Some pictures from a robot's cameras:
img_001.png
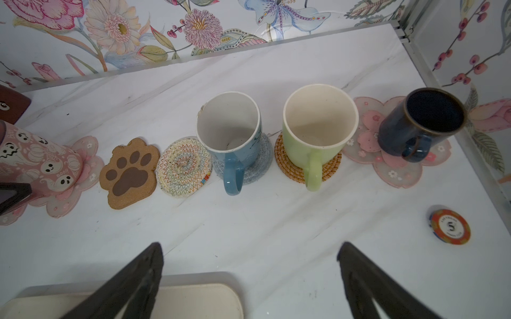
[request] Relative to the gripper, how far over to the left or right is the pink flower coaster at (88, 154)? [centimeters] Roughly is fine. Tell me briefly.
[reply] About 33 cm to the left, I think.
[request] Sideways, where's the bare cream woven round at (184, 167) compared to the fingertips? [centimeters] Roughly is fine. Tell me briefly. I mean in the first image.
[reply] That's 11 cm to the left.
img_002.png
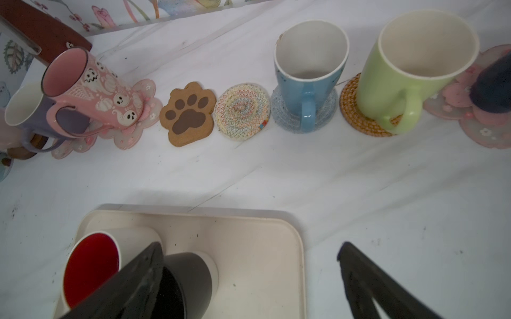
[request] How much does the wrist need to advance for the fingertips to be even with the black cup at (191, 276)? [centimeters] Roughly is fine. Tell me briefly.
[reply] It's 5 cm.
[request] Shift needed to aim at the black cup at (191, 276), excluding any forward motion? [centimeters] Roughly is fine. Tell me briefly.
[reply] Shift it 6 cm to the left and 10 cm down.
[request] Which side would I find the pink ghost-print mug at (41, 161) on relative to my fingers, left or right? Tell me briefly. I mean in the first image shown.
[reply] Hmm, left.
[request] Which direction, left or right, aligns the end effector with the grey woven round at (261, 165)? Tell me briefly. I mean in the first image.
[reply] Should be right.
